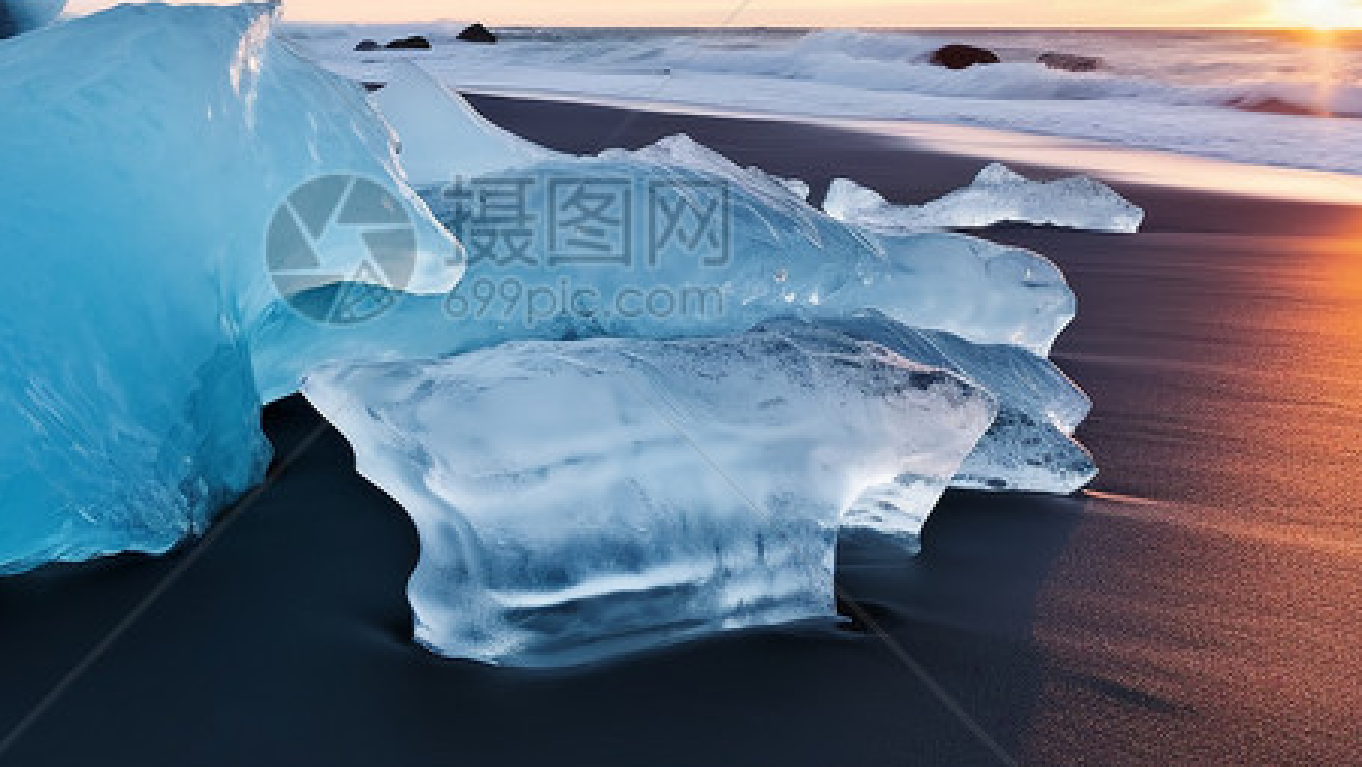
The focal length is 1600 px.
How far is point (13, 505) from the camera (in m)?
2.41
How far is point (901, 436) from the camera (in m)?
2.38
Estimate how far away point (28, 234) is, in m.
2.67
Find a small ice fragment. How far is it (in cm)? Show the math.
Pixel: (641, 481)
Opposite edges: (363, 475), (986, 427)
Size in pixels = sqrt((986 - 363)^2 + (475 - 427)^2) = 625 px
Physical size: about 89.4 cm
Depth = focal length * physical size / size in pixels = 1600 * 89.4 / 625 = 228.9 cm
